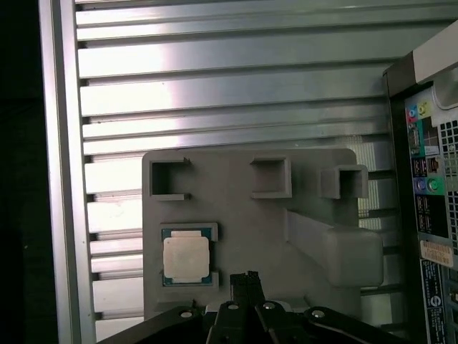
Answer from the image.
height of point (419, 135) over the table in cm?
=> It's 3.3 cm up.
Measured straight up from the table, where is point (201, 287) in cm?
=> Its height is 1.8 cm.
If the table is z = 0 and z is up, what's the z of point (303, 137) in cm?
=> It's 0.0 cm up.
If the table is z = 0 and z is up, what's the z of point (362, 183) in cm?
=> Its height is 4.3 cm.
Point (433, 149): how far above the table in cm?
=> Its height is 4.9 cm.
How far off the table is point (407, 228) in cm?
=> Its height is 1.6 cm.
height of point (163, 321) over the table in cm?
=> It's 18.8 cm up.
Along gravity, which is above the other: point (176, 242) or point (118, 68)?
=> Point (176, 242) is higher.
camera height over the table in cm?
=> The camera is at 29.2 cm.
